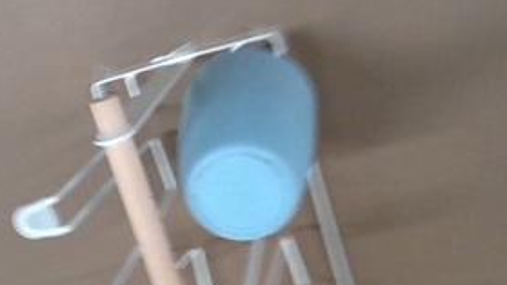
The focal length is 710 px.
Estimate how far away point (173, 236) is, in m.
0.53
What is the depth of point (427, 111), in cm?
46.0
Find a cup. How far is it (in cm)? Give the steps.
Pixel: (248, 147)
Edges: (178, 142), (317, 142)
Span in pixels = 317 - 178 = 139 px
Actual span: about 6.9 cm
Distance = focal length * actual span / span in pixels = 710 * 6.9 / 139 = 35.2 cm
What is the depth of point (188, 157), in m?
0.34
